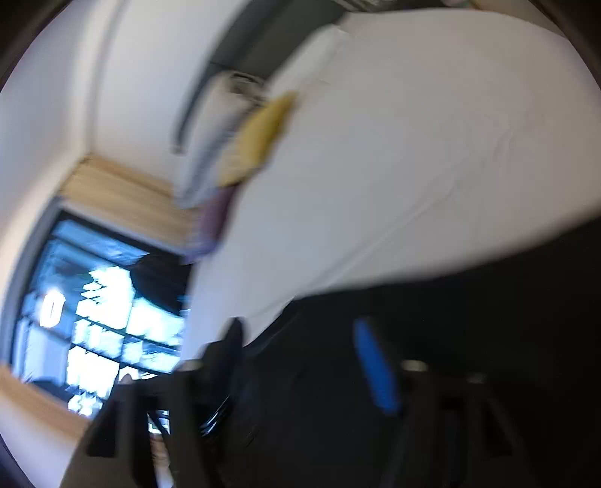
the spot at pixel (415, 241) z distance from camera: 18.1 cm
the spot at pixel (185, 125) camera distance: 173.2 cm
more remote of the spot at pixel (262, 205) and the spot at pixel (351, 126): The spot at pixel (262, 205)
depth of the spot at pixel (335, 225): 29.1 cm
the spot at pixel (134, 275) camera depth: 151.0 cm
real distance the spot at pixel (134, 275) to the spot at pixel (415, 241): 195.9 cm
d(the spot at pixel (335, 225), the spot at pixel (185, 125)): 220.2 cm
